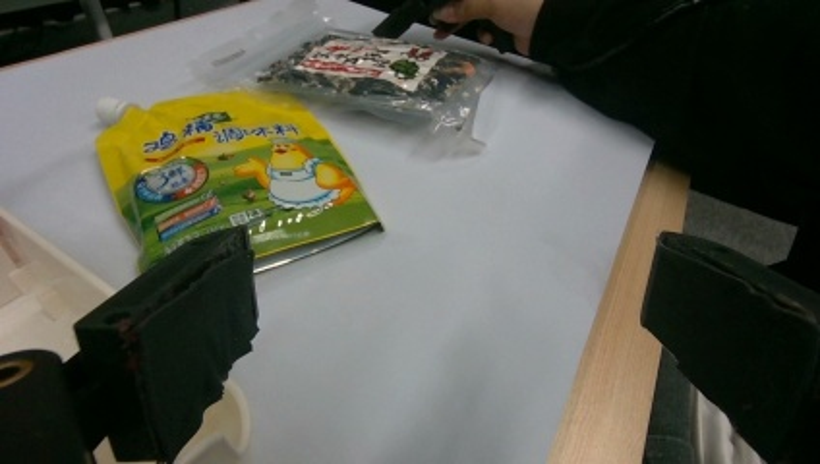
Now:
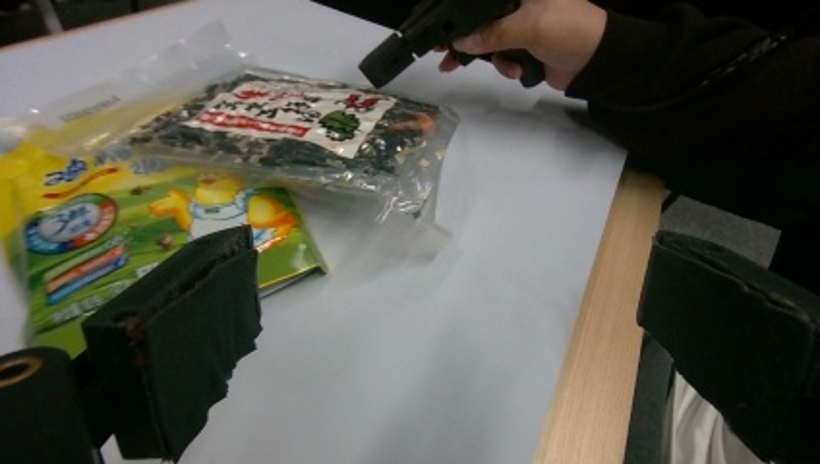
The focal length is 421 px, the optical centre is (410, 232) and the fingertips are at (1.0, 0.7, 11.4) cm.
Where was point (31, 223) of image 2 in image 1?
[139, 179]
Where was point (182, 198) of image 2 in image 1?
[260, 163]
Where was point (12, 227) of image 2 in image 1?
[122, 183]
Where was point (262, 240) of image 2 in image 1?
[329, 199]
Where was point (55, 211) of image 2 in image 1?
[157, 171]
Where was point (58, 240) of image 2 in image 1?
[163, 193]
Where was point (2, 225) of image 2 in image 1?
[114, 182]
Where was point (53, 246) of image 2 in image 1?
[159, 197]
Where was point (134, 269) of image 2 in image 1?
[226, 216]
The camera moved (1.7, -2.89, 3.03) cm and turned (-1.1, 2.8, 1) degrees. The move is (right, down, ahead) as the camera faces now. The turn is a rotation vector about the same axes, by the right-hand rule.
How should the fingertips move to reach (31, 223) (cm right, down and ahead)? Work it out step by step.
Match in image 1: (139, 179)
Lens distortion: small
Without the rotation = (139, 179) rotated by (1.1, -2.8, -1) degrees = (107, 174)
Shift in x = 107 - 31 = 76 px
Pixels from centre = 107 - 410 = -303 px
Depth = (focal length × move right - pixels from centre × move ahead) / shift = (421 × 1.7 - (-303) × 3.03) / 76 = (715.7 - (-918.09)) / 76 = 1633.79 / 76 = 21.5 cm
Right of the camera = (x - centre x) × depth / focal length = (31 - 410) × 21.5 / 421 = -19.4 cm
Down from the camera = (y - centre y) × depth / focal length = (223 - 232) × 21.5 / 421 = -0.5 cm
Offset = (right, down, depth) - fingertips = (-19.4, -0.5, 21.5) - (1.0, 0.7, 11.4) = (-20.4, -1.2, 10.1) cm
If I closed now, would that point be between the fingertips? no
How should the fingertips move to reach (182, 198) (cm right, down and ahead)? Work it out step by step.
Match in image 1: (260, 163)
Lens distortion: small
Without the rotation = (260, 163) rotated by (1.1, -2.8, -1) degrees = (235, 156)
Shift in x = 235 - 182 = 53 px
Pixels from centre = 235 - 410 = -175 px
Depth = (focal length × move right - pixels from centre × move ahead) / shift = (421 × 1.7 - (-175) × 3.03) / 53 = (715.7 - (-530.25)) / 53 = 1245.95 / 53 = 23.5 cm
Right of the camera = (x - centre x) × depth / focal length = (182 - 410) × 23.5 / 421 = -12.7 cm
Down from the camera = (y - centre y) × depth / focal length = (198 - 232) × 23.5 / 421 = -1.9 cm
Offset = (right, down, depth) - fingertips = (-12.7, -1.9, 23.5) - (1.0, 0.7, 11.4) = (-13.7, -2.6, 12.1) cm
If I closed now, would that point be between the fingertips? no
